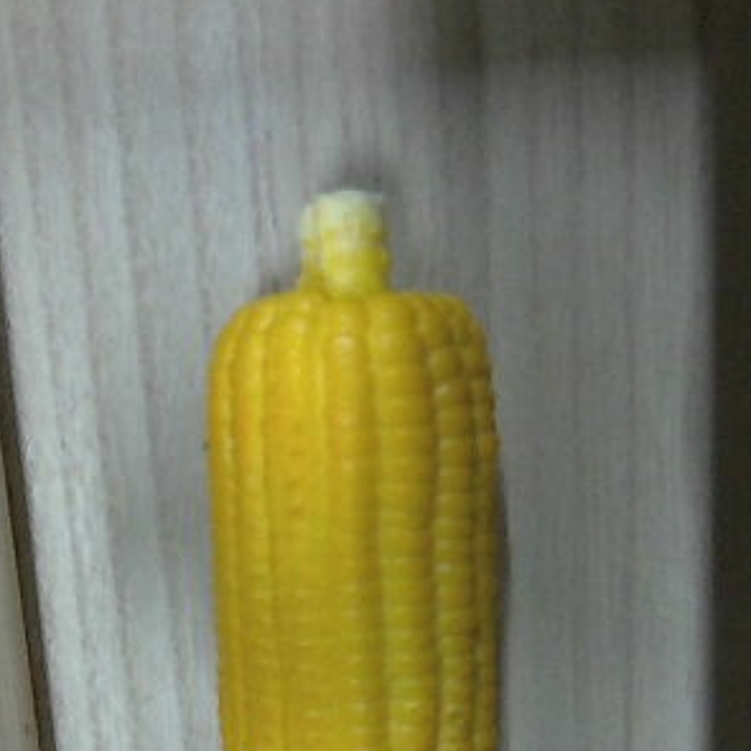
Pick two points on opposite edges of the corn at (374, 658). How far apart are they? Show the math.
Actual size: about 4.7 cm
Edges: (219, 664), (493, 655)
Size in the image = sqrt((493 - 219)^2 + (664 - 655)^2) = 274 px
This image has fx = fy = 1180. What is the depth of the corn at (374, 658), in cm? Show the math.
Distance from the camera = focal length * actual size / size in the image = 1180 * 4.7 / 274 = 20.2 cm
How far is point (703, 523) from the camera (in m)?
0.23
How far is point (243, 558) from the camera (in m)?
0.19
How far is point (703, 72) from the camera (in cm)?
21.6
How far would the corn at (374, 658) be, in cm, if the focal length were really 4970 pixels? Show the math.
Distance from the camera = focal length * actual size / size in the image = 4970 * 4.7 / 274 = 85.3 cm
